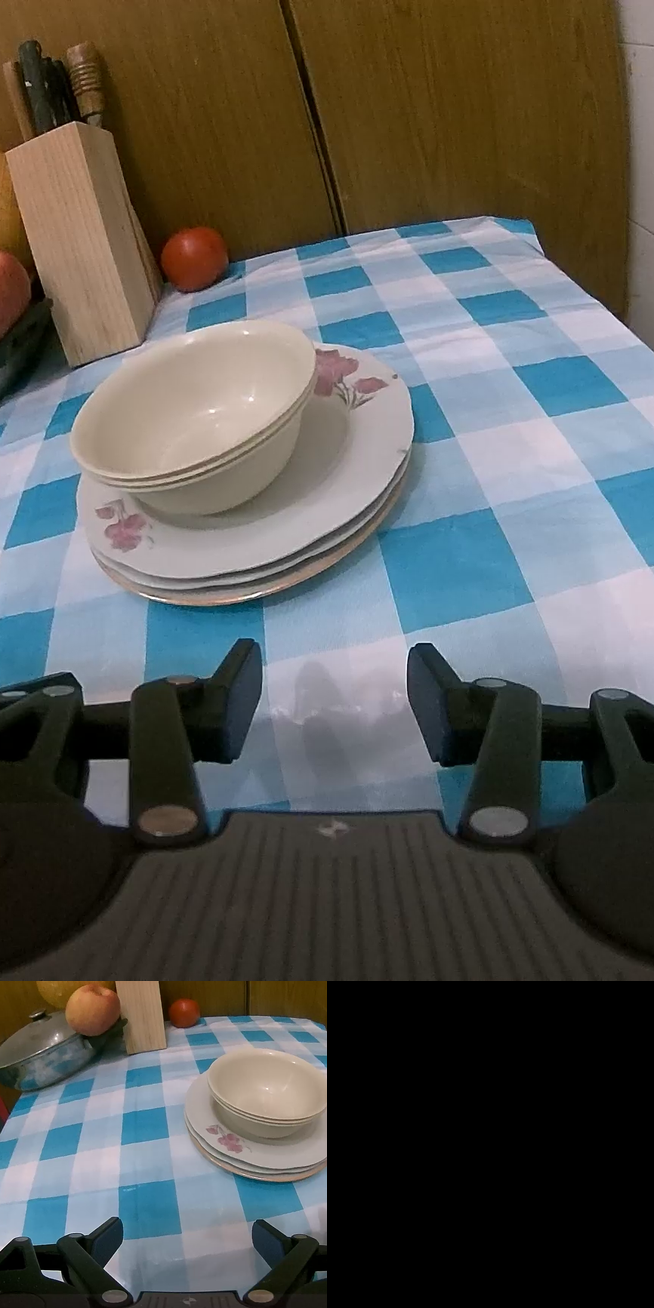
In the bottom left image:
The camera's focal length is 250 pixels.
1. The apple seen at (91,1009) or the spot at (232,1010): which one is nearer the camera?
The apple seen at (91,1009).
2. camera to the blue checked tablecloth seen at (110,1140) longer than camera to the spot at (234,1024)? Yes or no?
No.
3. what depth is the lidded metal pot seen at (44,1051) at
32.4 cm.
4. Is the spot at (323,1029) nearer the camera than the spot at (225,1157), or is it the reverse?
The spot at (225,1157).
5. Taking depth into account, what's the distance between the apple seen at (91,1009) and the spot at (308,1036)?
42.1 cm.
